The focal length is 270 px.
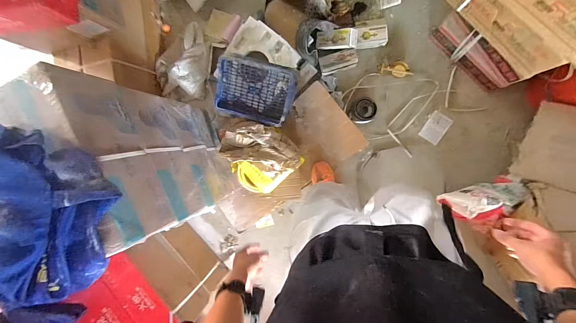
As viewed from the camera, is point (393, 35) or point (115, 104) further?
point (393, 35)

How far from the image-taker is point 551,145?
115.0 cm

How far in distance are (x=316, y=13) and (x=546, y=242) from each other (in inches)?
49.04

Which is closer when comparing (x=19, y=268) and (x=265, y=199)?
(x=19, y=268)

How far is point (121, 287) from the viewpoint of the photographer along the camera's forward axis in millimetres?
904

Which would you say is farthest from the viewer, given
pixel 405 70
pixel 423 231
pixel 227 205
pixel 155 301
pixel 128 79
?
pixel 227 205

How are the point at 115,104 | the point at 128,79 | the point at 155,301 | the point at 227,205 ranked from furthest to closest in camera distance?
the point at 227,205
the point at 128,79
the point at 155,301
the point at 115,104

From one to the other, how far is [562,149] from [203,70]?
171.6 centimetres

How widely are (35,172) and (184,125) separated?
2.009ft

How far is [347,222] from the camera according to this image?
1.973ft

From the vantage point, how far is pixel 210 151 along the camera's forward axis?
1.297 meters

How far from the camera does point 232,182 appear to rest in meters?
1.446

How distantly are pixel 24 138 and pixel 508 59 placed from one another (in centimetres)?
156.9

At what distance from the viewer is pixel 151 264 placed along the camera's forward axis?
1288 millimetres

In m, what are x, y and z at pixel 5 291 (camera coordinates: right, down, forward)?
(-0.625, 0.289, 0.595)

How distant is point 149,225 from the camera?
0.715 meters

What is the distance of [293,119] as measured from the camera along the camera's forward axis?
1.399 meters

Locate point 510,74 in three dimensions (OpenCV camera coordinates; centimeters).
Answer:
(91.8, -36.1, 111.0)

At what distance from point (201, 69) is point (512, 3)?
1.333 m

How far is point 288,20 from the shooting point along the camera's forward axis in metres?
1.308

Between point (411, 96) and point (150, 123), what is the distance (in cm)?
119.6

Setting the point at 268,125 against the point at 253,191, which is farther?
the point at 253,191

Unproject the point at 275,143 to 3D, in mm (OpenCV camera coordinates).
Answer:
(-59, -90, 1304)
